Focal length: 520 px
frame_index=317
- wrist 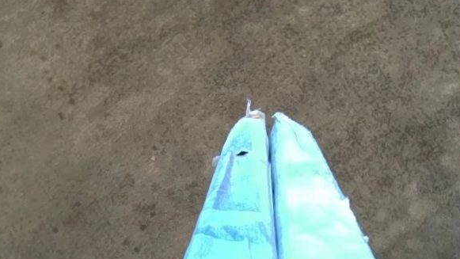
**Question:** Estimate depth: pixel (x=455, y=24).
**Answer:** Depth: 60.9 centimetres.

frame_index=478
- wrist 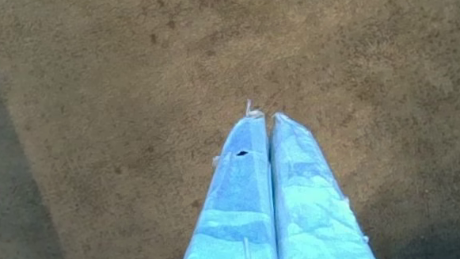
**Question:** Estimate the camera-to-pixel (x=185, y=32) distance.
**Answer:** The depth is 46.4 centimetres.

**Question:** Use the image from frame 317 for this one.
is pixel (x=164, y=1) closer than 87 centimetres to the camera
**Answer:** yes

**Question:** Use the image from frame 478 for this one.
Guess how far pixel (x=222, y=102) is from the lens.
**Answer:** Depth: 48.0 centimetres.

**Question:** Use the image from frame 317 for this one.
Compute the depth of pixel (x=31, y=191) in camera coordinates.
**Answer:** 57.9 centimetres.

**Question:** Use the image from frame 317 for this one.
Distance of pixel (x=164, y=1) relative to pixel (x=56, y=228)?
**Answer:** That's roughly 28.8 centimetres.

